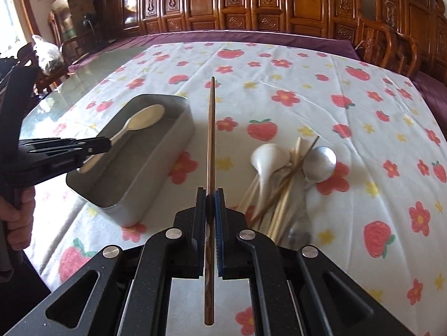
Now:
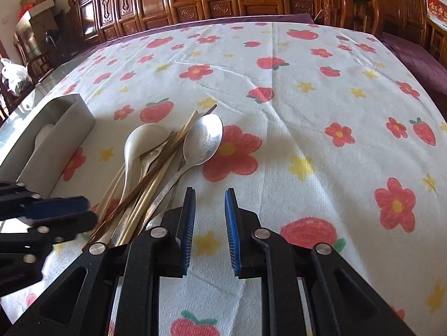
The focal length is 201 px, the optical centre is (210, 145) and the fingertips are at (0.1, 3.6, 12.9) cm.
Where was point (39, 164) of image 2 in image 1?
[153, 164]
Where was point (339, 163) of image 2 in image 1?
[391, 188]
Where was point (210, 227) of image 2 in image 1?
[327, 226]
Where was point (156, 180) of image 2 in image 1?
[288, 192]
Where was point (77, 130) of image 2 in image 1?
[185, 134]
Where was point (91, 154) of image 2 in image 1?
[203, 160]
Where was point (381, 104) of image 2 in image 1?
[414, 148]
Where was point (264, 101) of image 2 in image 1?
[345, 136]
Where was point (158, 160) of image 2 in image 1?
[287, 177]
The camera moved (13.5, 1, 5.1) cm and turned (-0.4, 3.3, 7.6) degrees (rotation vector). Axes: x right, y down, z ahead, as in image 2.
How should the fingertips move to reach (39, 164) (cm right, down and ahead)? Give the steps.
Same point in image 1: (153, 164)
Lens distortion: too large to triangulate
Estimated depth ≈ 18.3 cm
Right of the camera ≈ -21.3 cm
Down from the camera ≈ 2.4 cm
Offset = (right, down, depth) − fingertips = (-21.3, 2.4, 18.3) − (0.1, 3.6, 12.9) = (-21.4, -1.2, 5.4) cm
Between the fingers? no
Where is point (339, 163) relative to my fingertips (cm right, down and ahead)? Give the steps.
Same point in image 1: (391, 188)
Lens distortion: too large to triangulate
Estimated depth ≈ 15.9 cm
Right of the camera ≈ 12.1 cm
Down from the camera ≈ 1.7 cm
Offset = (right, down, depth) − fingertips = (12.1, 1.7, 15.9) − (0.1, 3.6, 12.9) = (12.0, -1.9, 3.0) cm
Between the fingers? no
